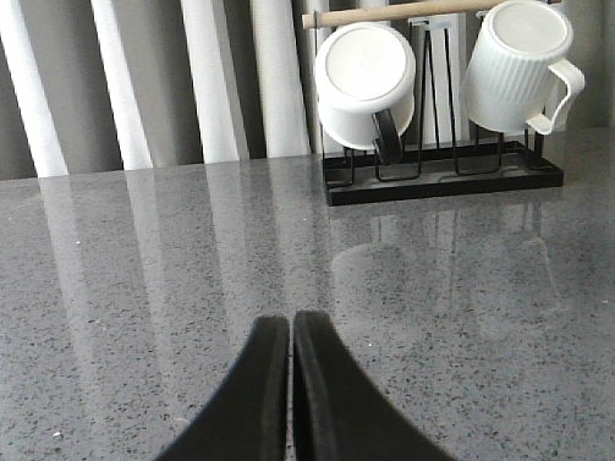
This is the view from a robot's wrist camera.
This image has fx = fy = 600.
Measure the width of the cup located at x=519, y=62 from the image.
9.8 centimeters

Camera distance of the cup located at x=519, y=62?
51.3 centimeters

